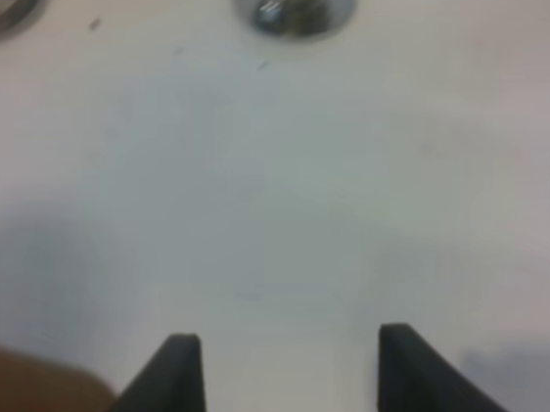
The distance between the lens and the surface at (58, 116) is 439mm.
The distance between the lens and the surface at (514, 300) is 381mm.
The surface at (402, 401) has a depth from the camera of 101mm.
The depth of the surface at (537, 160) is 433mm.
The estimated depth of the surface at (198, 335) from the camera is 363mm.
